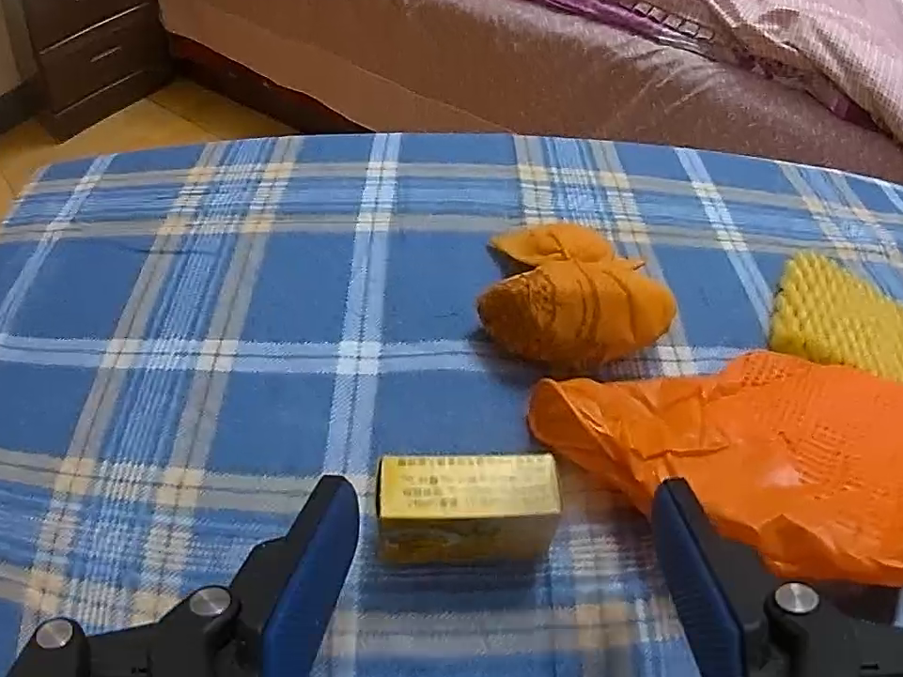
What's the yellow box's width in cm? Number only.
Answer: 3.9
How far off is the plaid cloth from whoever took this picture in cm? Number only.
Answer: 17.0
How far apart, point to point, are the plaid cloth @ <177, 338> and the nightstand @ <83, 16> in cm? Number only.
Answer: 154.7
